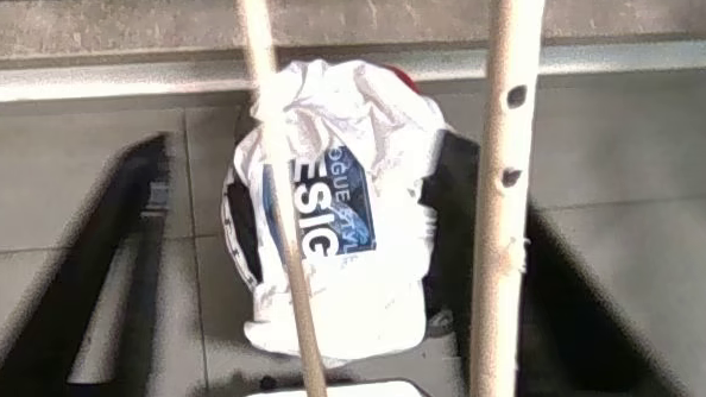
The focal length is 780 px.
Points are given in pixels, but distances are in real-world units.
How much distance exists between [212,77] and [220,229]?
26.4 centimetres

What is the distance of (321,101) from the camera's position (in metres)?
1.005

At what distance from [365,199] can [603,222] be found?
2.240 ft

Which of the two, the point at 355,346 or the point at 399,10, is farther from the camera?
the point at 399,10

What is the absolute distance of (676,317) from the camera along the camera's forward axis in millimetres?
1510

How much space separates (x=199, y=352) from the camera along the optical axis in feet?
4.251

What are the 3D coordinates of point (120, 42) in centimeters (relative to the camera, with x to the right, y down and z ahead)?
(-34.0, -23.0, 109.5)

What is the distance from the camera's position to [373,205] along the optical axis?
3.262 feet

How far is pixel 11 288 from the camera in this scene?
1236mm

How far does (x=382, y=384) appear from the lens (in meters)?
1.104

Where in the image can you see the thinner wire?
[258,49]

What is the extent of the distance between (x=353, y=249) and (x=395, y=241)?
58 millimetres

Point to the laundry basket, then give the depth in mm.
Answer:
(241, 219), 1014 mm

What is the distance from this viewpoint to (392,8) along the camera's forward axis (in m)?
1.210

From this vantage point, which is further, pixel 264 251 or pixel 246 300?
pixel 246 300

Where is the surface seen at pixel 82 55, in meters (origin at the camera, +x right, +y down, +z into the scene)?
(-0.392, -0.209, 1.079)

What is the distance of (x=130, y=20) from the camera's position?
3.621ft

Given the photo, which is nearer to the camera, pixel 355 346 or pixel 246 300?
pixel 355 346

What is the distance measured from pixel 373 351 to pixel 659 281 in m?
0.731
